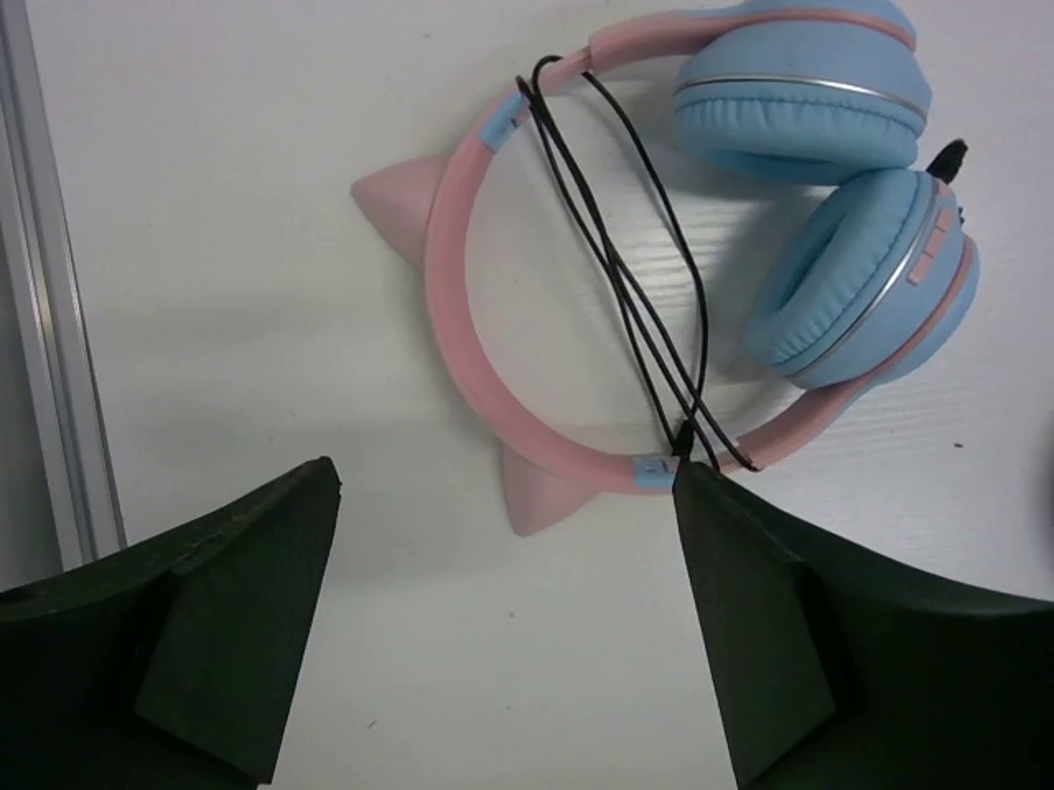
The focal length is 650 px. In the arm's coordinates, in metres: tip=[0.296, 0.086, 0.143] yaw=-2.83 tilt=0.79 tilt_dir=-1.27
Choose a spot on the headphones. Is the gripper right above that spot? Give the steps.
Headphones: pixel (802, 91)
Going straight down, the gripper lands at: (513, 418)
Gap right in the image ≈ 0.095 m
Gap up in the image ≈ 0.109 m
Image right, in the arm's axes = (cos(yaw), sin(yaw)) = (cos(-2.83), sin(-2.83)) = (-0.952, -0.307)
Image up, in the arm's axes = (-sin(yaw), cos(yaw)) = (0.307, -0.952)
Move = gap right * image right + gap up * image up = 0.095 * (-0.952, -0.307) + 0.109 * (0.307, -0.952) = (-0.057, -0.133) m
Target = tip + move = (0.296, 0.086) + (-0.057, -0.133) = (0.239, -0.047) m
Length of the move = sqrt((-0.057)^2 + (-0.133)^2) = 0.145 m
Lined up (within 0.02 m)? 0.145 >= 0.02, so no
